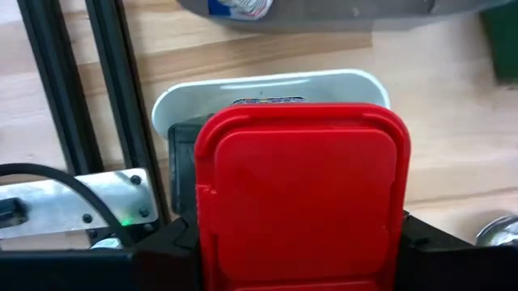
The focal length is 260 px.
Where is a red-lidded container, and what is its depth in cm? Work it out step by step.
Position in the image: (299, 186)
Endpoints: (197, 196), (404, 196)
Size in pixels = 404 − 197 = 207 px
Real size ≈ 4.8 cm
Distance from the camera = focal length × real size / size in pixels = 260 × 4.8 / 207 = 6.0 cm
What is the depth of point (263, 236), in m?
0.061
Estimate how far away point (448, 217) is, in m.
0.242
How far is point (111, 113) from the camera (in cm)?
23.8
